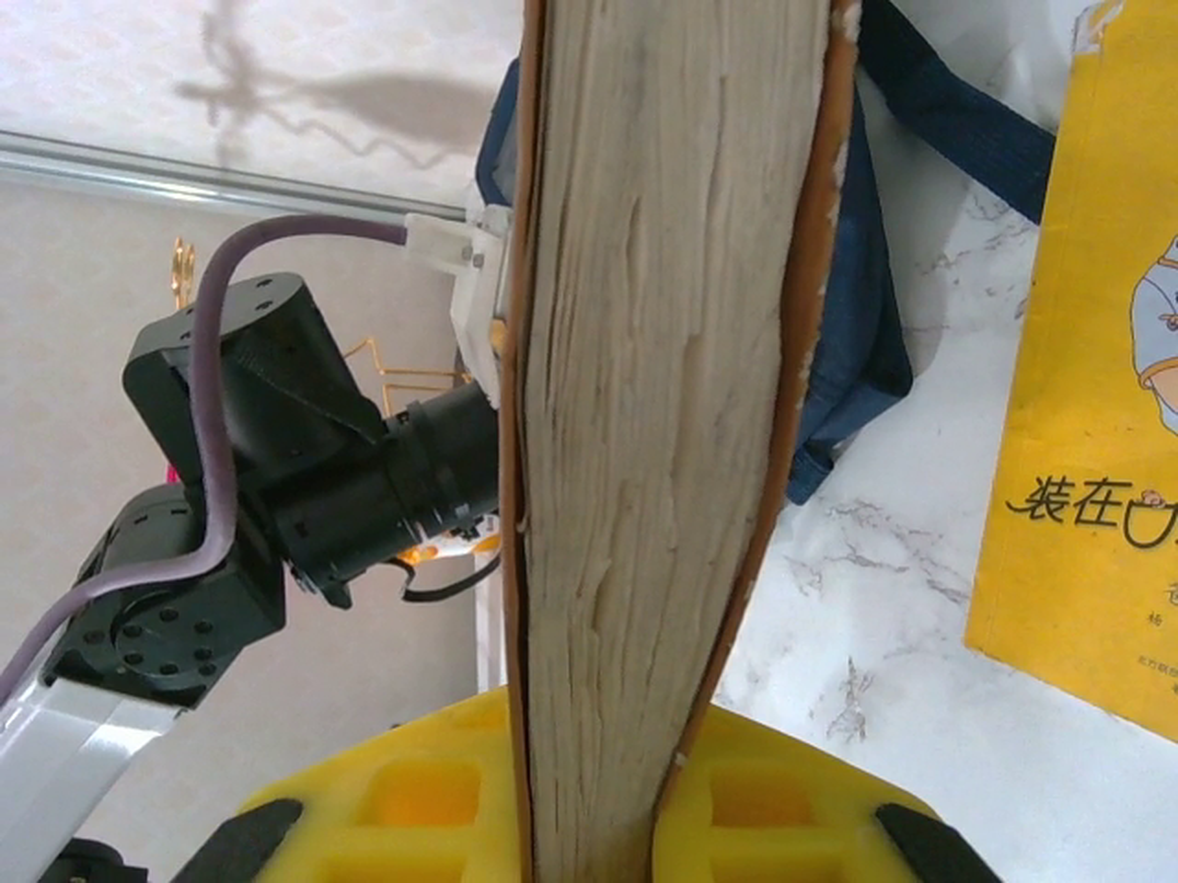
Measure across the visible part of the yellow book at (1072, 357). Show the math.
Physical span ≈ 19.0 cm
Opposite edges: (1072, 81), (1072, 692)
Apparent span = 692 - 81 = 611 px
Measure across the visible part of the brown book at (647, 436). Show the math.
Physical span ≈ 2.2 cm
Opposite edges: (505, 426), (790, 448)
Apparent span = sqrt((790 - 505)^2 + (448 - 426)^2) = 286 px
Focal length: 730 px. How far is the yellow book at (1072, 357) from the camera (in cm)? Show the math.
Distance from the camera = focal length * physical span / apparent span = 730 * 19.0 / 611 = 22.7 cm
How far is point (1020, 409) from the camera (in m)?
0.24
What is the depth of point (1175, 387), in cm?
19.8
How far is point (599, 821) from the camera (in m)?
0.06
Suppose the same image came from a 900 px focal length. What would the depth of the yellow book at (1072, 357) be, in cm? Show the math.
Distance from the camera = focal length * physical span / apparent span = 900 * 19.0 / 611 = 28.0 cm
